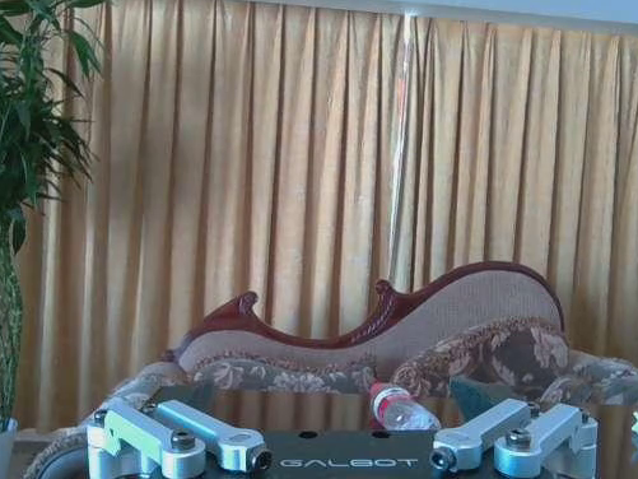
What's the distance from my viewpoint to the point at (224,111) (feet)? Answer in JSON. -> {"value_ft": 8.6}
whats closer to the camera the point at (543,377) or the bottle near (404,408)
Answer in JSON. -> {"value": "bottle near (404,408)"}
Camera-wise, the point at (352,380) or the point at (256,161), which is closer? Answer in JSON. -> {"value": "point at (352,380)"}
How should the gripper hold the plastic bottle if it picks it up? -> Grip it gently around its body so the thin plastic doesn't get crushed.
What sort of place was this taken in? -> It looks like an indoor sitting area with closed curtains.
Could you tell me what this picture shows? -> A robot gripper faces a clear plastic bottle lying on its side, with an ornate wood-trimmed sofa, long gold curtains and a leafy green plant behind it.
